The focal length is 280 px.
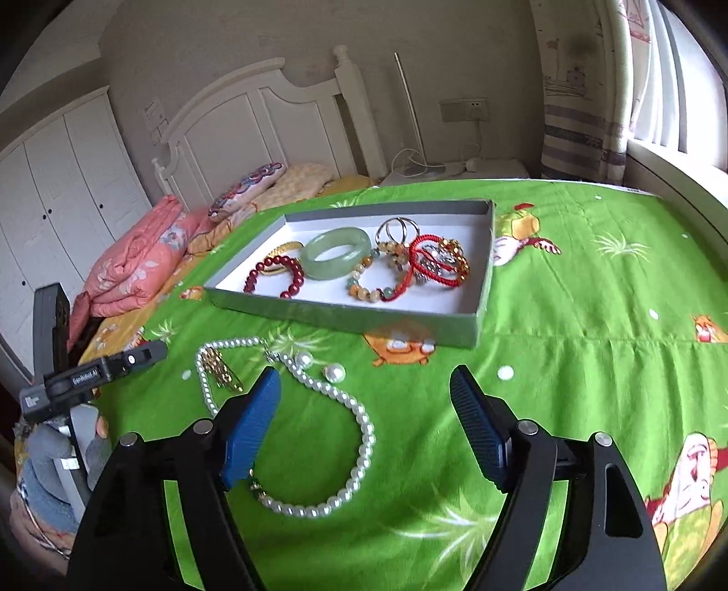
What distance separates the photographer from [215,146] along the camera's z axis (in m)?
1.170

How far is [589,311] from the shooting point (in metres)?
0.160

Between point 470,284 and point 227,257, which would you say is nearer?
point 470,284

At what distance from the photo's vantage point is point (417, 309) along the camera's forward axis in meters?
0.214

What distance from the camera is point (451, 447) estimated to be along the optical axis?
131 millimetres

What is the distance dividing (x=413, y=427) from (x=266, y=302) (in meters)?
0.162

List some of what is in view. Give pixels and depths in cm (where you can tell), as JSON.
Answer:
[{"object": "green cartoon bedspread", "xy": [569, 328], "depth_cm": 15.8}, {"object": "white pearl necklace", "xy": [367, 439]}, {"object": "pale green jade bangle", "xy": [337, 252]}, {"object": "shallow grey cardboard tray", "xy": [346, 318], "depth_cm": 20.4}]

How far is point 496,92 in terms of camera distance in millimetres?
708

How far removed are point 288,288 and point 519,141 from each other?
1.008 m

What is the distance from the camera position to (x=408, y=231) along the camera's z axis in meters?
0.308

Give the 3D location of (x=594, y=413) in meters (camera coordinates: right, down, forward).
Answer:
(0.130, 0.064, 0.110)

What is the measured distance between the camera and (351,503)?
0.395ft

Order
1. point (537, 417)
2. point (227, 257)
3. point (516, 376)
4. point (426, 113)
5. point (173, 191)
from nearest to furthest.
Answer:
point (537, 417), point (516, 376), point (227, 257), point (426, 113), point (173, 191)

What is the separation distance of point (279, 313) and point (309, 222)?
18.3 centimetres

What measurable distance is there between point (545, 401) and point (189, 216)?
1.440 metres

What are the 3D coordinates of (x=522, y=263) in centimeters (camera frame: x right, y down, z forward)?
(13.7, -3.2, 21.9)

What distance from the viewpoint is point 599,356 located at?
133mm

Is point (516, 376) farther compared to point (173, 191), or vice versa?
point (173, 191)
